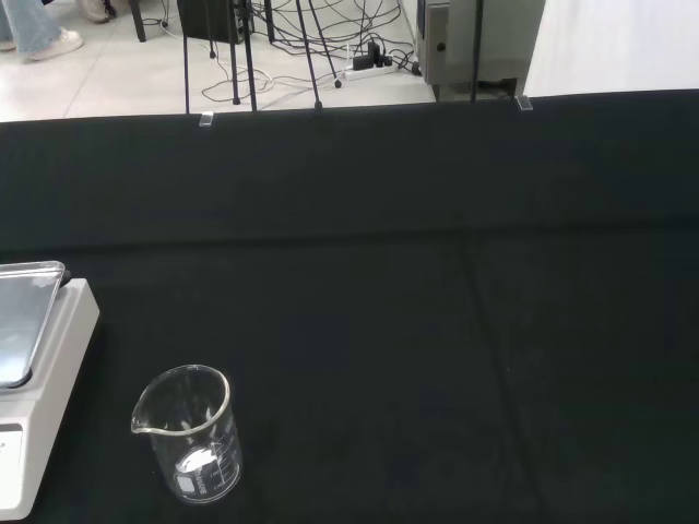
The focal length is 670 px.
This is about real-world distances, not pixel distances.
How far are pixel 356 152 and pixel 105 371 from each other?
1.536 ft

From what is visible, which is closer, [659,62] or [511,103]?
[511,103]

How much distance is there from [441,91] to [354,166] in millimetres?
1937

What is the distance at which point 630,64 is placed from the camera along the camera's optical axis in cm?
157.2

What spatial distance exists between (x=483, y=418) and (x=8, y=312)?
440 mm

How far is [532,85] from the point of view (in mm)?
2155

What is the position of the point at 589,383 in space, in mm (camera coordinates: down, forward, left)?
(113, 627, -220)

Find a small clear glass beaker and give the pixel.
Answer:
(188,436)

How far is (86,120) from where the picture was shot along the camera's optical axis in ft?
3.381

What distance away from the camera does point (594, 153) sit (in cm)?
93.2

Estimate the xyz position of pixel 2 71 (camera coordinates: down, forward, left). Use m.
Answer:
(-0.897, 3.142, 1.633)

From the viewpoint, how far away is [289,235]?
80.7 centimetres

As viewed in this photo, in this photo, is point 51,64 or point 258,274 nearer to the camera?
point 258,274

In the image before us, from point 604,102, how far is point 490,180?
296 millimetres

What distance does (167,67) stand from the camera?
3125 mm

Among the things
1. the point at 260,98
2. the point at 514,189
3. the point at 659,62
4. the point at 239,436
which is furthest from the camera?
the point at 260,98

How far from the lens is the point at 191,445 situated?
49.3cm

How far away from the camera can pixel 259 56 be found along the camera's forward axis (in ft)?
10.285
